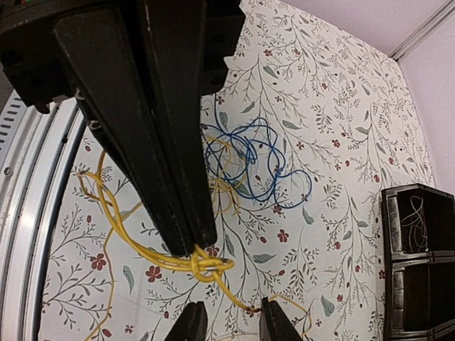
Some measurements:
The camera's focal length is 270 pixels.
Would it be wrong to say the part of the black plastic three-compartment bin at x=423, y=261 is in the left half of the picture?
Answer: Yes
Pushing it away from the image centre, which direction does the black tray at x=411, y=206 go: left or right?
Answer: Right
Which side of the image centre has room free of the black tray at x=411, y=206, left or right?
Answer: Left
